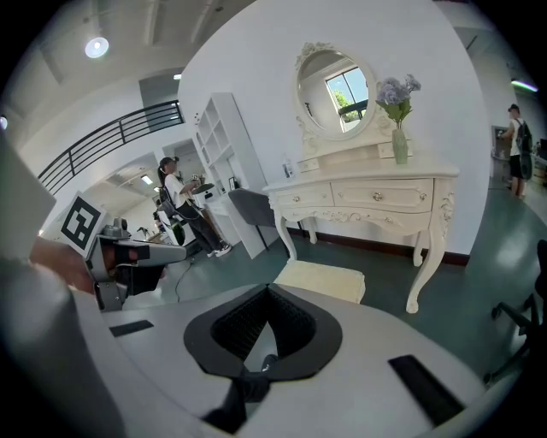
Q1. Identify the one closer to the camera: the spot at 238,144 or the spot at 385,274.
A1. the spot at 385,274

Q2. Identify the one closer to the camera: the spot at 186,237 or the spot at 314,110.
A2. the spot at 314,110

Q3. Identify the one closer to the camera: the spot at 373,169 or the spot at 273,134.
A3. the spot at 373,169

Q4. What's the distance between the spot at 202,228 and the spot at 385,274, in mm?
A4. 2075 mm

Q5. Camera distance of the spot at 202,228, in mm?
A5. 1713 mm

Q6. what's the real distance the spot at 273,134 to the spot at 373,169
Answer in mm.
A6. 963 mm

